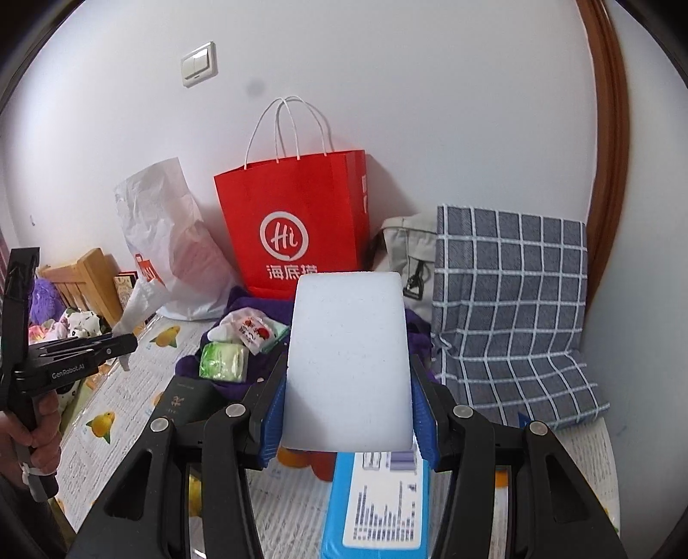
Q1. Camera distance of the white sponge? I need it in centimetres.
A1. 9.5

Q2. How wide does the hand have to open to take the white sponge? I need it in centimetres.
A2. 4.9

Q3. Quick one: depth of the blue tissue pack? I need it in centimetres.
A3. 16.6

